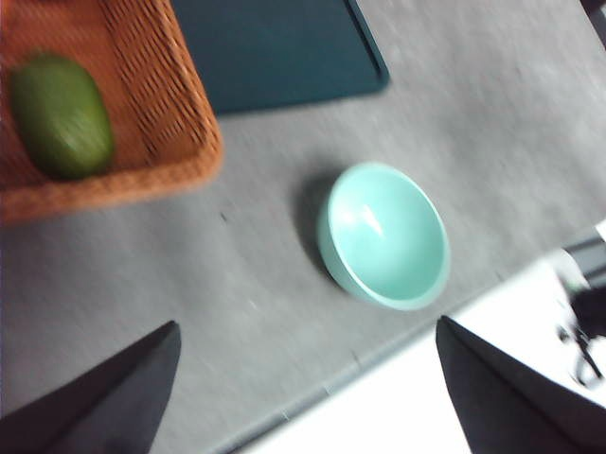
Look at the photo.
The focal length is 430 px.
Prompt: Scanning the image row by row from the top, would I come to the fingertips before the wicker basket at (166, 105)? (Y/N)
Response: N.

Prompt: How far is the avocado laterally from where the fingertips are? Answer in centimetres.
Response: The left-right offset of the avocado with respect to the end effector is 14.2 cm left.

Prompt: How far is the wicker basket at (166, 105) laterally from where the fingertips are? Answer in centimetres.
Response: The left-right offset of the wicker basket with respect to the end effector is 10.2 cm left.

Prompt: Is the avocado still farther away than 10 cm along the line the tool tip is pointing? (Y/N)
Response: Y.

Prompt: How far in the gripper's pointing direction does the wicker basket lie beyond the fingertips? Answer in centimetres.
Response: Depth-wise, along the approach, the wicker basket lies in front of the fingers by 21.0 cm.

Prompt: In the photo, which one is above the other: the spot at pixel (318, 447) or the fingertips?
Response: The fingertips appear above the spot at pixel (318, 447) in the photo.

